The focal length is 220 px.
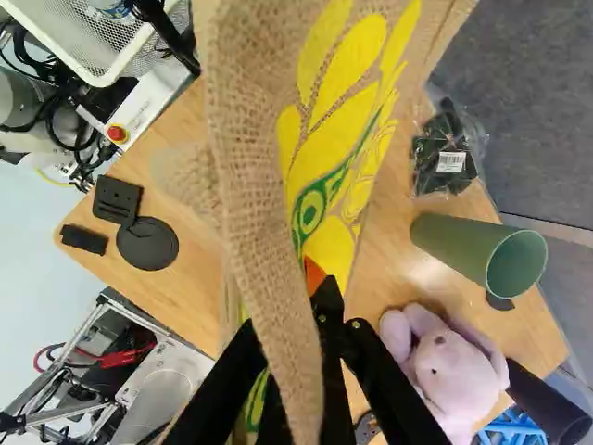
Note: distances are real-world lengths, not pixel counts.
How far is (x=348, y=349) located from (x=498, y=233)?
25.7cm

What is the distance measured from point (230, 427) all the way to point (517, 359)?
0.782 m

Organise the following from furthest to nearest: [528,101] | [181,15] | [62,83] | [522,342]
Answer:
1. [522,342]
2. [62,83]
3. [181,15]
4. [528,101]

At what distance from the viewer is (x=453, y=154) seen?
37.2 cm

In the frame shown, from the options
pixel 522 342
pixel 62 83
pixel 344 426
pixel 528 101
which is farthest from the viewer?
pixel 522 342

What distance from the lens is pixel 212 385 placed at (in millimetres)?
94

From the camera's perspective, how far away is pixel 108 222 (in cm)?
35.0

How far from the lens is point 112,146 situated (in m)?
0.529

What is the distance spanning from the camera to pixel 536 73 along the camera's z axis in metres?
0.248

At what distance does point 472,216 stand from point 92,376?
111.6 centimetres

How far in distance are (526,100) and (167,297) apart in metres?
0.620

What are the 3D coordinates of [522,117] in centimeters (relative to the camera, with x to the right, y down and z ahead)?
(30.5, -16.0, 29.8)

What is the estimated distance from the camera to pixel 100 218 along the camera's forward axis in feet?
1.112

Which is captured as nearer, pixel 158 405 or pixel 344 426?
pixel 344 426

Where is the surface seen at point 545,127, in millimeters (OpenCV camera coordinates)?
(322, -139, 282)

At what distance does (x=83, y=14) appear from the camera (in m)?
0.357

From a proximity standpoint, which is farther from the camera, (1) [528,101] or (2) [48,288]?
(2) [48,288]

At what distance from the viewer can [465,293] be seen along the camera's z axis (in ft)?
1.566

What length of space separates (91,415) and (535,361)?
4.141 feet

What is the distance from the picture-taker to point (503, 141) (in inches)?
13.77

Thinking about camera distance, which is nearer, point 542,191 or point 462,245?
point 462,245

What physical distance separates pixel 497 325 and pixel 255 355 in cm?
64.6

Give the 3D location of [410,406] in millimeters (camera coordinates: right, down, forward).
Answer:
(42, 68, 85)
